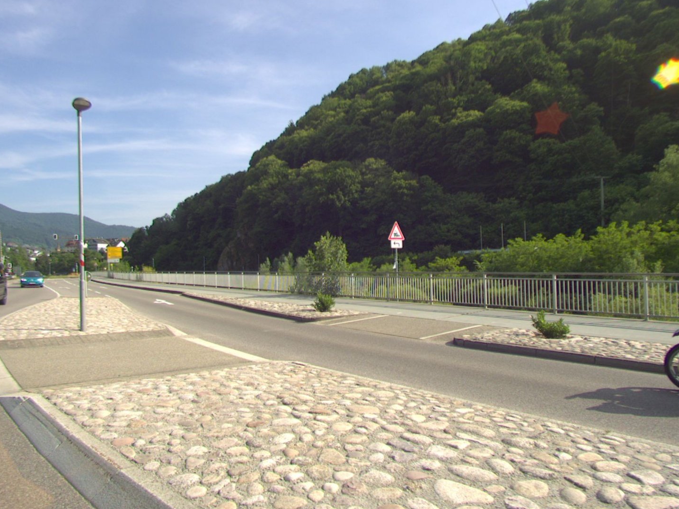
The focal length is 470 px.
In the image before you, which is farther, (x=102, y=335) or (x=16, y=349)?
(x=102, y=335)

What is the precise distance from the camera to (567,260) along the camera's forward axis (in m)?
49.9

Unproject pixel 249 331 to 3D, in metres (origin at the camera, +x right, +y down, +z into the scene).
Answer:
(-2.38, 1.98, 12.52)

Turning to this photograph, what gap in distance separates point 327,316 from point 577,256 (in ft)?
131

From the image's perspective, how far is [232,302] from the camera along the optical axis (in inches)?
889

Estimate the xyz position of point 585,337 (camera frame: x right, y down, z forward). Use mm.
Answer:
(5474, 1789, 10520)

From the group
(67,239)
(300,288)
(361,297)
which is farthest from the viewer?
(67,239)

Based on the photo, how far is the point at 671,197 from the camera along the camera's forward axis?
207 ft

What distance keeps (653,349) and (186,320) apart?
493 inches

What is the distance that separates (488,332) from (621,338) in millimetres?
2788

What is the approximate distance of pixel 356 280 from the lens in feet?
70.1

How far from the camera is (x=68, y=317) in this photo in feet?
44.5

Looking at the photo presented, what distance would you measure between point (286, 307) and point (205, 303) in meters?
7.10

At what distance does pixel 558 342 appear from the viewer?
30.5 feet

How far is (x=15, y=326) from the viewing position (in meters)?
11.5

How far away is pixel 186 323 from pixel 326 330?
468 cm

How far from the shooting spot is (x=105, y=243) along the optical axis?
79554 millimetres

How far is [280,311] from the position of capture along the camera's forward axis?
57.8ft

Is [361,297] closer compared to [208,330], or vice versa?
[208,330]

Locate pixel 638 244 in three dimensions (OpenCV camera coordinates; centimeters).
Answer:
(2574, -86, 4077)

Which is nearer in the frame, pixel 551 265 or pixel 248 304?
pixel 248 304

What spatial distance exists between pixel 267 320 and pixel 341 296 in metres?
7.71

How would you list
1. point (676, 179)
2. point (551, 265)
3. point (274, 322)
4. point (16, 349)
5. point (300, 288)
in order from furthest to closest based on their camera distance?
point (676, 179) > point (551, 265) > point (300, 288) > point (274, 322) > point (16, 349)
